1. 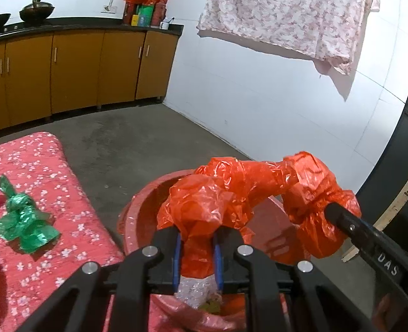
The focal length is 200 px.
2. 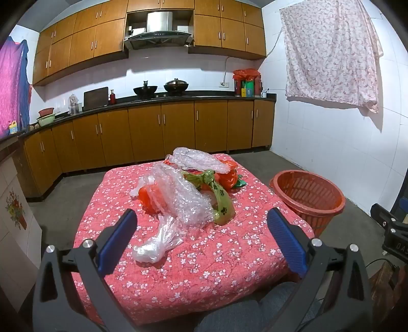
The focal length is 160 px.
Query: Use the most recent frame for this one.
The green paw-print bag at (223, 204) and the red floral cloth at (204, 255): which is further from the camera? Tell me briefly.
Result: The green paw-print bag, I'd say.
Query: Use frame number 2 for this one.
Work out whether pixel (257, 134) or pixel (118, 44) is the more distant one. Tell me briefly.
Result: Looks like pixel (257, 134).
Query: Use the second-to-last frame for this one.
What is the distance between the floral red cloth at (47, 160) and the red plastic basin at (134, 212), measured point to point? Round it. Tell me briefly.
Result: About 19 cm apart.
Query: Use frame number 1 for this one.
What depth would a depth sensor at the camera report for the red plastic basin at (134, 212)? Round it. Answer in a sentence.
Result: It's roughly 24 cm from the lens.
